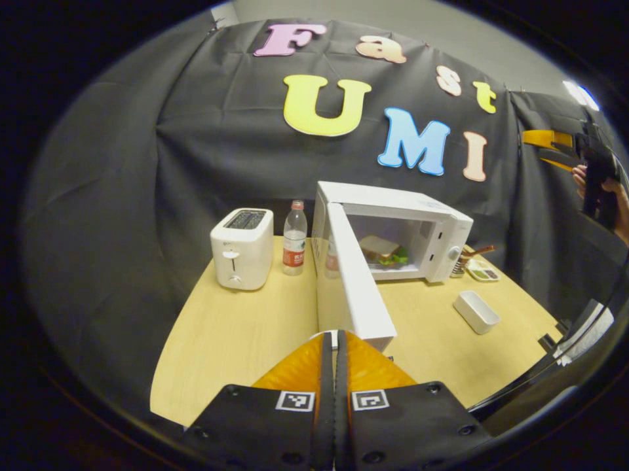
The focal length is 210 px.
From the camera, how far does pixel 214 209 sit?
76.0 centimetres

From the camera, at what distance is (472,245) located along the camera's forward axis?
0.96 meters

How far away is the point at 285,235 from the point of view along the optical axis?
59.0cm

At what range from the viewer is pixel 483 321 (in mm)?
366

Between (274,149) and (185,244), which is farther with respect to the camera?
(185,244)

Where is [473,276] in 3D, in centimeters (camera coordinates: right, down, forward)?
(64.9, 19.0, 66.5)

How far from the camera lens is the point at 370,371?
0.271 ft

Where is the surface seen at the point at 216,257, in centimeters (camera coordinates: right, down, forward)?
(-24.4, 6.0, 47.8)

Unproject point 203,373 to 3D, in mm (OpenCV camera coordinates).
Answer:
(-213, 283, 263)

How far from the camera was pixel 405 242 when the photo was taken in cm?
70.5

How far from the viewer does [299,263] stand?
1.999ft

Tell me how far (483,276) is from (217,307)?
37.68 inches

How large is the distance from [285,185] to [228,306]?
0.53 m

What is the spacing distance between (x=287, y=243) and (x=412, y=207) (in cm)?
36.5

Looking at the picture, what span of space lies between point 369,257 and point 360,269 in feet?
1.54

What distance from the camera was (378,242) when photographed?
702mm

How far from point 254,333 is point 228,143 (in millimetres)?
703

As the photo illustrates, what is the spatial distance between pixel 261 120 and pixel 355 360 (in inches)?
32.25

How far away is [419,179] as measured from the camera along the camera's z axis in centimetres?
84.7

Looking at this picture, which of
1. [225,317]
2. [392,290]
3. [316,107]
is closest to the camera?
[225,317]

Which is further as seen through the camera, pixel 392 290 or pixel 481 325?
pixel 392 290

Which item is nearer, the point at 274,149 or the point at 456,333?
the point at 456,333

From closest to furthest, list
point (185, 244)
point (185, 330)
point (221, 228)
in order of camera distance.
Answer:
point (185, 330) < point (221, 228) < point (185, 244)
